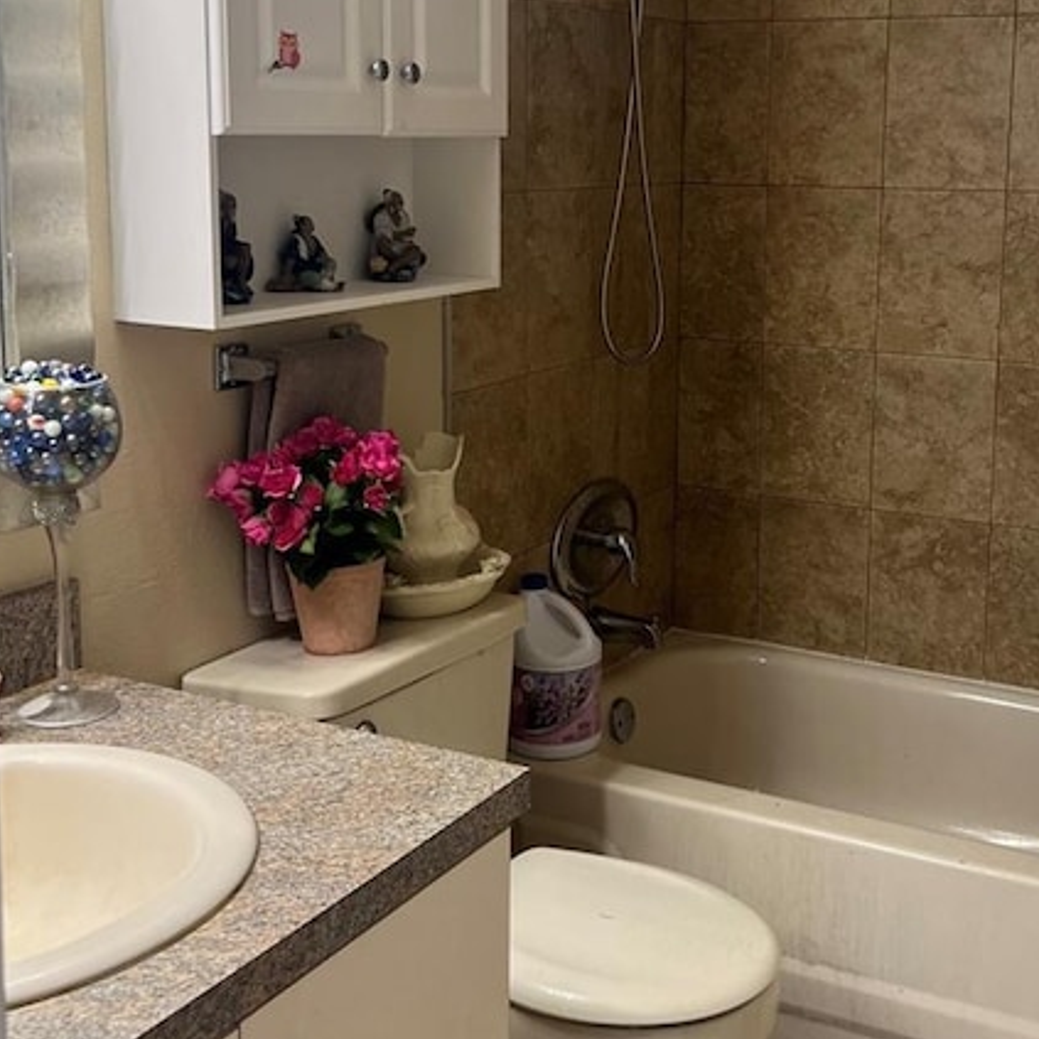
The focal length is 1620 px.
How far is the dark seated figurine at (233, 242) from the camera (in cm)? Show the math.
Edges: (231, 193), (234, 308)
Real size ≈ 14.3 cm
Size in pixels = √((234 − 231)² + (308 − 193)²) = 115 px
Depth = focal length × real size / size in pixels = 1620 × 14.3 / 115 = 201.4 cm
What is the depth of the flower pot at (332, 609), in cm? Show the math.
Edges: (337, 568), (337, 658)
Real size ≈ 11.5 cm
Size in pixels = 658 − 568 = 90 px
Depth = focal length × real size / size in pixels = 1620 × 11.5 / 90 = 207.0 cm
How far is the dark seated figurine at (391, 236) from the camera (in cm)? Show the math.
Edges: (394, 189), (391, 285)
Real size ≈ 13.7 cm
Size in pixels = √((394 − 391)² + (285 − 189)²) = 96 px
Depth = focal length × real size / size in pixels = 1620 × 13.7 / 96 = 231.2 cm
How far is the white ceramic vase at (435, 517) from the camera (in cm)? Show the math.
Edges: (449, 434), (428, 583)
Real size ≈ 20.9 cm
Size in pixels = √((449 − 428)² + (583 − 434)²) = 150 px
Depth = focal length × real size / size in pixels = 1620 × 20.9 / 150 = 225.7 cm
